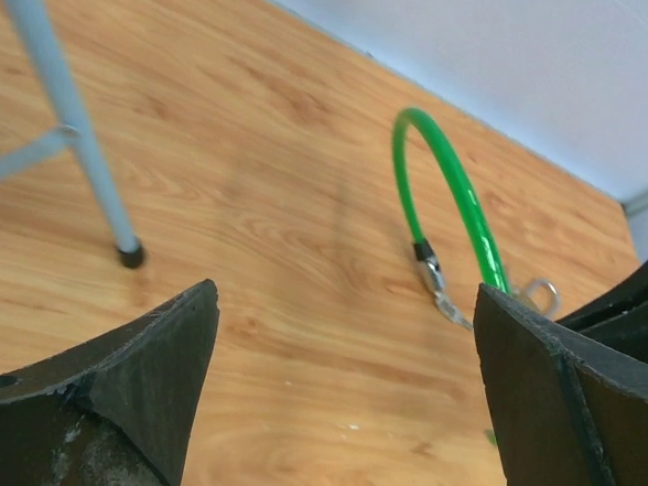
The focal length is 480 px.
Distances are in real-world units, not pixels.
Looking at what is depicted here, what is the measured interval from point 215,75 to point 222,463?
37.4 centimetres

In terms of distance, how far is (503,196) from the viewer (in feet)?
2.241

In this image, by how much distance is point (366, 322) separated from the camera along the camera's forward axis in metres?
0.464

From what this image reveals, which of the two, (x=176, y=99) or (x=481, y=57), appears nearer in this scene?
(x=176, y=99)

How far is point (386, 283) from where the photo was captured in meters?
0.498

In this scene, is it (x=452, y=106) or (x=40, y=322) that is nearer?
(x=40, y=322)

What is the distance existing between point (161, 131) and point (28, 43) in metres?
0.250

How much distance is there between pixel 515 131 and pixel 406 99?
0.762 ft

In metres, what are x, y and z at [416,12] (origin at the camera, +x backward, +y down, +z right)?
(-0.632, -0.311, 0.125)

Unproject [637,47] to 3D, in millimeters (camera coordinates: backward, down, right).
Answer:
(-646, -278, 446)

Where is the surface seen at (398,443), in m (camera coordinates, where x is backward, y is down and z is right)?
(-0.421, 0.179, 0.067)

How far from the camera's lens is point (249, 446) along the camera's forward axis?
1.180 ft

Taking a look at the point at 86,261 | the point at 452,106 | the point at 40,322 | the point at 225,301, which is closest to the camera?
the point at 40,322

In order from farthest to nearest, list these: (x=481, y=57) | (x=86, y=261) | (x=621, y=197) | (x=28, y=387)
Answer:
(x=621, y=197) → (x=481, y=57) → (x=86, y=261) → (x=28, y=387)

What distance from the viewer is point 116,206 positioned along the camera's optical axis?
306 millimetres

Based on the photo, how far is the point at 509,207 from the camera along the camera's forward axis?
68.0 centimetres

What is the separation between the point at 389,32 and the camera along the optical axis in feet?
2.167

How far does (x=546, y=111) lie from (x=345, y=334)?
21.59 inches

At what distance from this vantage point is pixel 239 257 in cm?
42.7

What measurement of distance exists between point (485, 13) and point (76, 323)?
1.982ft

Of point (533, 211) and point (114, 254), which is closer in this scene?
point (114, 254)

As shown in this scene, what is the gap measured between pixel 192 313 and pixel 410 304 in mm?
399

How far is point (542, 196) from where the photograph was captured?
29.16 inches
